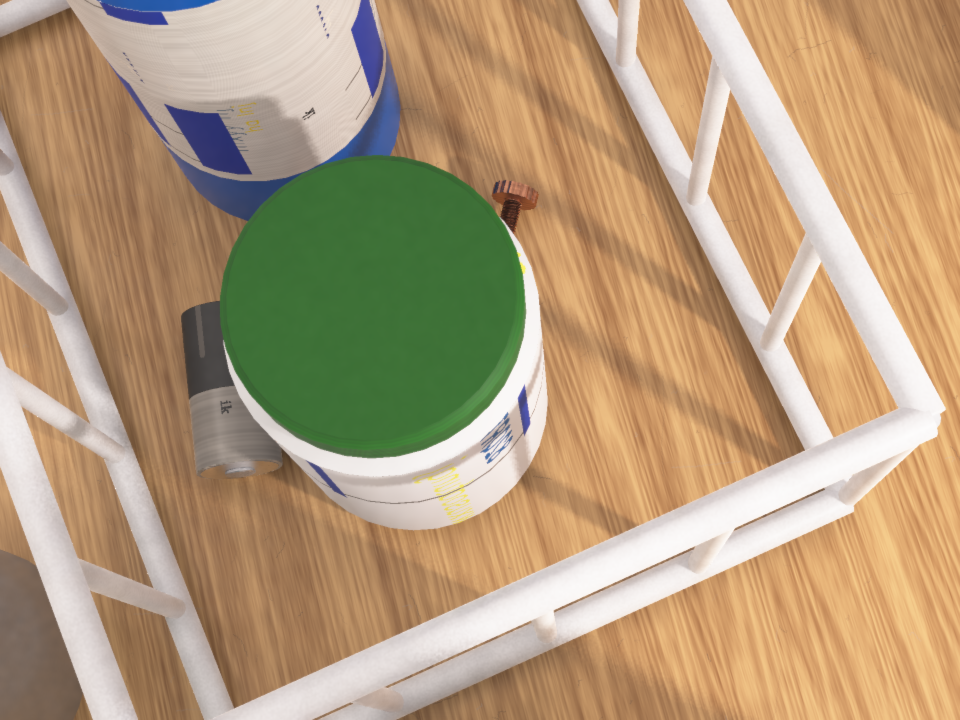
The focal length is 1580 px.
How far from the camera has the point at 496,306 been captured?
374mm

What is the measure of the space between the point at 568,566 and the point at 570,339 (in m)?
0.15

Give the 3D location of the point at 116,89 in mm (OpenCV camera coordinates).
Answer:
(-120, -90, 524)

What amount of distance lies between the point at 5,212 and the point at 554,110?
182 mm

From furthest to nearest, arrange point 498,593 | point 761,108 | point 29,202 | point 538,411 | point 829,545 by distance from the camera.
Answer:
point 29,202
point 829,545
point 538,411
point 761,108
point 498,593

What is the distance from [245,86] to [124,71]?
33 mm

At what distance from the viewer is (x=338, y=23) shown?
16.26 inches

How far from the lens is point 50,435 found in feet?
1.63

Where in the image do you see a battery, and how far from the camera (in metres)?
[220, 405], 0.469 metres

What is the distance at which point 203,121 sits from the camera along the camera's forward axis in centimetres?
42.7

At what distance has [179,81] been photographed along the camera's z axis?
402 mm

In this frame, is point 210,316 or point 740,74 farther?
point 210,316

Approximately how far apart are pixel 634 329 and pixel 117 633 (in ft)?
0.60

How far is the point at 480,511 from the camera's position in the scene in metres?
0.47

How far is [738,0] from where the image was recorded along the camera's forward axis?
0.52 meters

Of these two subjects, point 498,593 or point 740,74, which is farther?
point 740,74

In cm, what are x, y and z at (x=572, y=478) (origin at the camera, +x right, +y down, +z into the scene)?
(2.8, 3.6, 48.3)

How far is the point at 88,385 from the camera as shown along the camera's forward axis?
48.9 cm
